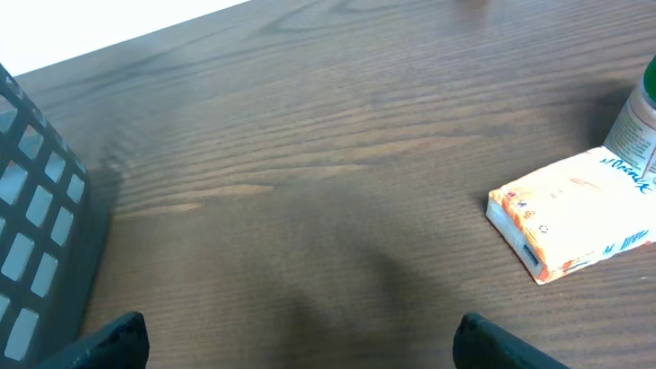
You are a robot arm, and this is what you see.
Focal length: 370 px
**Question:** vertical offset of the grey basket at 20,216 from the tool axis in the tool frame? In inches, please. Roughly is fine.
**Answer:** It's 1 inch down.

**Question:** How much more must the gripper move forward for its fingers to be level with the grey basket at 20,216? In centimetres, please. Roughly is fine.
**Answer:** 11 centimetres in the pointing direction.

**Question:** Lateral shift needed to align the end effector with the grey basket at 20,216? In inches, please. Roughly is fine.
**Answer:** Around 6 inches left.

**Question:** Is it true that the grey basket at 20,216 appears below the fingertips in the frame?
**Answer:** No.

